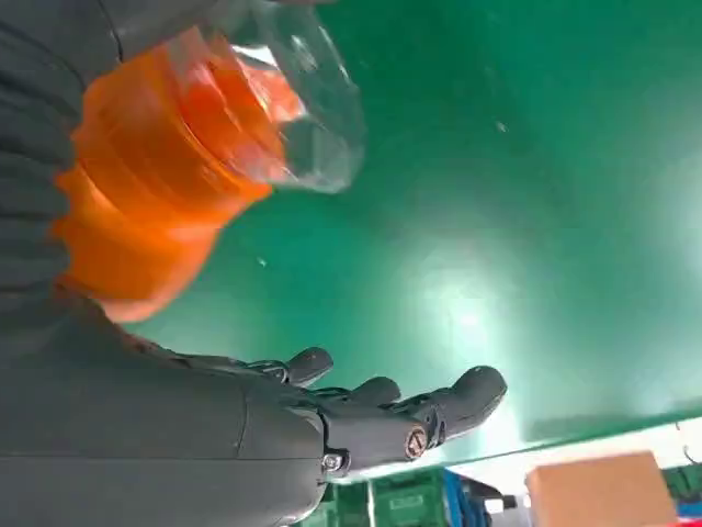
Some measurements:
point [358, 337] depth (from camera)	12.0 inches.
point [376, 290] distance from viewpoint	10.0 inches.
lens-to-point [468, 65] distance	5.6 inches.
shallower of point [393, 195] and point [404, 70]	Point [404, 70].
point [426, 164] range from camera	6.9 inches.
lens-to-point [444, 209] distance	7.8 inches.
